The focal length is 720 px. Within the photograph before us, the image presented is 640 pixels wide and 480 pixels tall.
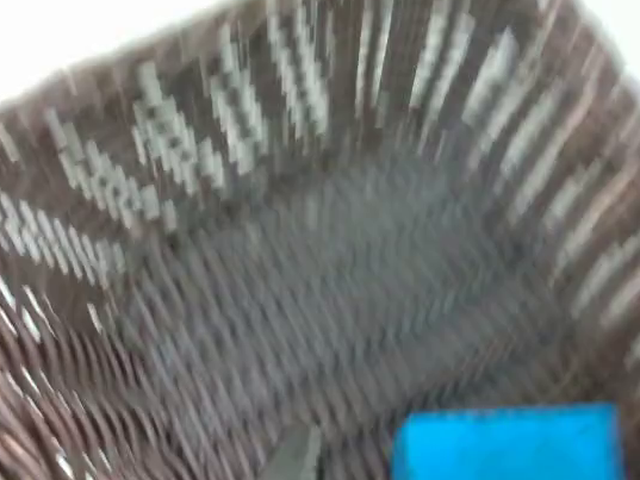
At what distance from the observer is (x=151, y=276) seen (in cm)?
23.4

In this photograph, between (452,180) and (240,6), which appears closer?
(240,6)

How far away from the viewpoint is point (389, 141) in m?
0.24

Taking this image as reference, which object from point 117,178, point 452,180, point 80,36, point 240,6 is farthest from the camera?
point 80,36

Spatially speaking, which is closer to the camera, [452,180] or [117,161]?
[117,161]

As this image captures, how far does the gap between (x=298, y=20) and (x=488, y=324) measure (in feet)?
0.36

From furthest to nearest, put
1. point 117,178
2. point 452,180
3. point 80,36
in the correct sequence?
point 80,36, point 452,180, point 117,178

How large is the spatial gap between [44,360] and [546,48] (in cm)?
16.3

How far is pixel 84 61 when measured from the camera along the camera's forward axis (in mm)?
266

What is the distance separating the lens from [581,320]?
220 mm

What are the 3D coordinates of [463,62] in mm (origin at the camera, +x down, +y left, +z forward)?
(-55, -45, 231)

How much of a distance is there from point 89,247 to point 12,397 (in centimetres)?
5.8

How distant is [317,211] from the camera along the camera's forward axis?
241 millimetres

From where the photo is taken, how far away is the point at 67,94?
19.5 cm

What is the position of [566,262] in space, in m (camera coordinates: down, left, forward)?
(0.007, -0.074, 0.220)

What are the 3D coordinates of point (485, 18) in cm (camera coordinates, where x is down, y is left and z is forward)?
(-6.5, -4.9, 21.9)

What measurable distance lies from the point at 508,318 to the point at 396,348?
37 millimetres

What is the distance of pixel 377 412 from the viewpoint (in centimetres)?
22.1

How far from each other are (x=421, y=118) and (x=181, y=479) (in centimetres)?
13.7

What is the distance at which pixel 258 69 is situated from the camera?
21.7cm

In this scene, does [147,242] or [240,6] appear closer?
[240,6]

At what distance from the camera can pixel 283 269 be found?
235 millimetres

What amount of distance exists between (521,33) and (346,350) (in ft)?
0.35
